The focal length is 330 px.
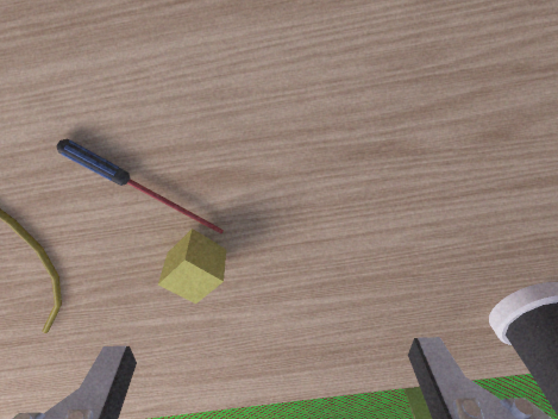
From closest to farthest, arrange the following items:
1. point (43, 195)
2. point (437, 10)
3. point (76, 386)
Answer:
point (437, 10) → point (43, 195) → point (76, 386)

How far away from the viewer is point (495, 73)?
0.217 meters

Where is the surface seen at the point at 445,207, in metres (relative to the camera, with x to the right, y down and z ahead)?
(0.140, -0.002, 0.281)

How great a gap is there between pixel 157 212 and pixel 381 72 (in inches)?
7.63

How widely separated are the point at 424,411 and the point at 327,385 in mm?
2311

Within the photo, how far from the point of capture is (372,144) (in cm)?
24.2

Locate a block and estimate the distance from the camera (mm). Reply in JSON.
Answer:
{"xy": [193, 267], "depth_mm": 253}

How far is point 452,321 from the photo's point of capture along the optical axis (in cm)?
38.1

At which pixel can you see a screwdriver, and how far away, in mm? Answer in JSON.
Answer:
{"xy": [118, 175], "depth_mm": 232}

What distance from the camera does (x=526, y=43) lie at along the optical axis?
208 millimetres

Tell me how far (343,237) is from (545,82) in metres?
0.176

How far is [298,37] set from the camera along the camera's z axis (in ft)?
0.647

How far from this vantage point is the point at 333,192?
0.265 metres

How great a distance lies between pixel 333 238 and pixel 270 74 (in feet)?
0.492

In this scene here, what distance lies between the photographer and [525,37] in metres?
0.206

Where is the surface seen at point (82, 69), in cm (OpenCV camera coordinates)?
(-12.0, -8.5, 20.0)

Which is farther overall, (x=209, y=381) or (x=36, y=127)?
(x=209, y=381)

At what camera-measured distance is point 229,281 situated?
31.9 centimetres

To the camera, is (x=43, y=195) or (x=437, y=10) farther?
(x=43, y=195)
